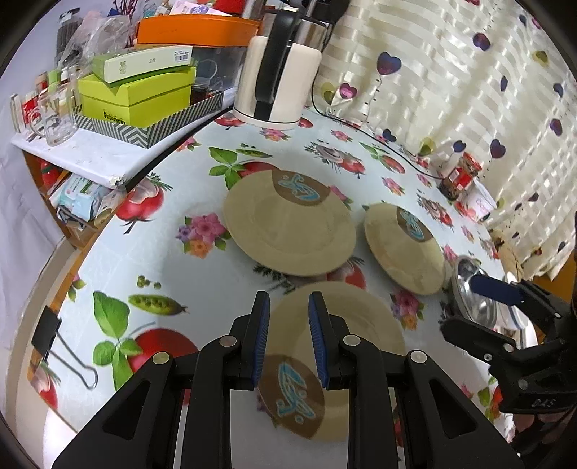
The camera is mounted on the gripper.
Is the right half of the image free of the part of the shiny steel bowl at (x=459, y=293)? Format: JSON -> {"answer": "no"}
If you stood behind the camera looking the way it points, which hand would be on the side of the shiny steel bowl at (x=459, y=293): right or left? Format: JSON -> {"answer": "right"}
